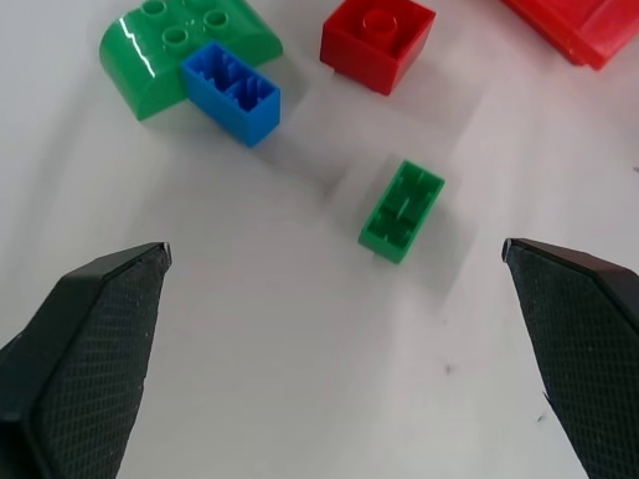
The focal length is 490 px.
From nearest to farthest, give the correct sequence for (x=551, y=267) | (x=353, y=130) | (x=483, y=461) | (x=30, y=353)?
(x=30, y=353), (x=551, y=267), (x=483, y=461), (x=353, y=130)

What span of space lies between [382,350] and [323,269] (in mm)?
32

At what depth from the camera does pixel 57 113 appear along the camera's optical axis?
0.18 meters

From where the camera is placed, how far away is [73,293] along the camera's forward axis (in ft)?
0.23

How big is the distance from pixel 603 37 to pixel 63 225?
0.20 m

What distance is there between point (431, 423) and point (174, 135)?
132mm

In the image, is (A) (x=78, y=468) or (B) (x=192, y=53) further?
(B) (x=192, y=53)

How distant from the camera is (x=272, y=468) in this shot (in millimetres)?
136

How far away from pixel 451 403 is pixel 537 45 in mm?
155

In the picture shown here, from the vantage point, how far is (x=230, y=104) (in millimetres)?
160

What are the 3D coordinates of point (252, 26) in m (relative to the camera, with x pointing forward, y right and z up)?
(0.179, -0.025, 0.079)

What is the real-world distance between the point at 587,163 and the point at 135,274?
0.571ft

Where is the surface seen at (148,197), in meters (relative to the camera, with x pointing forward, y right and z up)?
(0.172, -0.060, 0.015)

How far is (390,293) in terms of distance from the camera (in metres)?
0.16

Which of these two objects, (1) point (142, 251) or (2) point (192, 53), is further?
(2) point (192, 53)

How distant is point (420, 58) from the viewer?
0.659 feet

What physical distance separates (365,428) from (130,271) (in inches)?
3.73

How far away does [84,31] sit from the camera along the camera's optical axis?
0.20 meters

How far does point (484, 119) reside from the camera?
193 millimetres

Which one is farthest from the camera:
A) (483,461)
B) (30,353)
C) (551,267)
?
(483,461)

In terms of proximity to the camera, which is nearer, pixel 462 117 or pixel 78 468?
pixel 78 468

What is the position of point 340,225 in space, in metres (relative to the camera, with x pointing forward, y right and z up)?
(0.173, 0.007, 0.005)

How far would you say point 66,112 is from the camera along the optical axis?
183mm
